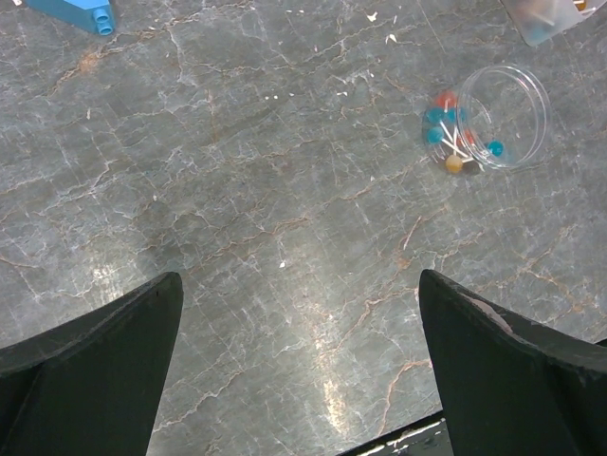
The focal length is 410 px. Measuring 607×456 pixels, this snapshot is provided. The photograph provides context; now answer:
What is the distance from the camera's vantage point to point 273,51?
1.070ft

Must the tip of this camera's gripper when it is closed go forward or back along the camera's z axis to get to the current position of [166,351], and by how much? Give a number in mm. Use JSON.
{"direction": "back", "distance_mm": 18}

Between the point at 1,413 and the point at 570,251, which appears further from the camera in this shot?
the point at 570,251

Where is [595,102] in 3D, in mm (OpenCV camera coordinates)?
(312, -134, 434)

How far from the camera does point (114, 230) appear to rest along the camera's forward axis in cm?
28.4

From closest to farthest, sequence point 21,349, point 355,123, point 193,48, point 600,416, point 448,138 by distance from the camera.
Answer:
point 600,416
point 21,349
point 193,48
point 355,123
point 448,138

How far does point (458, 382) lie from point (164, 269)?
23.1 cm

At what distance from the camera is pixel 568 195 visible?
1.365ft

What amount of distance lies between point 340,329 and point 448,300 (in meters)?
0.223

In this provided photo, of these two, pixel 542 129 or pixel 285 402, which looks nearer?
pixel 285 402

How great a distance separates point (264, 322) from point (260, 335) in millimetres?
10

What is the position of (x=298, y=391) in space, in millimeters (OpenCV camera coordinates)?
(-4, 128, 319)

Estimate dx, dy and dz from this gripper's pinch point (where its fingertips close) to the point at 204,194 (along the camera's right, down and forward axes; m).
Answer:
(-0.072, -0.044, 0.155)

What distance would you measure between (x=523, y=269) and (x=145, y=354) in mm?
379

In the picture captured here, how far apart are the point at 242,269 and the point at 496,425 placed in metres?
0.238

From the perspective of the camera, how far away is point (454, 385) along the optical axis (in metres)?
0.114

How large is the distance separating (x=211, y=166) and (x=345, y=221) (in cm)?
11.5

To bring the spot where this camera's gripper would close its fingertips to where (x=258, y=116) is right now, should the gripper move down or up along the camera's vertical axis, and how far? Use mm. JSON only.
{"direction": "up", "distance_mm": 106}

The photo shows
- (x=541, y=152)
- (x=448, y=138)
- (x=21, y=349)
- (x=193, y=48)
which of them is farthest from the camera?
(x=541, y=152)

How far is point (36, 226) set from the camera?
0.270 meters

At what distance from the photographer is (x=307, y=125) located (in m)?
0.332

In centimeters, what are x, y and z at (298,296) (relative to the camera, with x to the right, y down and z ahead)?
(-0.4, 5.4, 32.3)

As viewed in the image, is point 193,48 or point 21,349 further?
point 193,48

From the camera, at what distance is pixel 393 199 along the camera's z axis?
0.353m

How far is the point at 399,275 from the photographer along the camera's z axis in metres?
0.351

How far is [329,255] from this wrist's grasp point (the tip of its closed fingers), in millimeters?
185

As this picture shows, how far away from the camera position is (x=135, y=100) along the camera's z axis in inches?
11.52
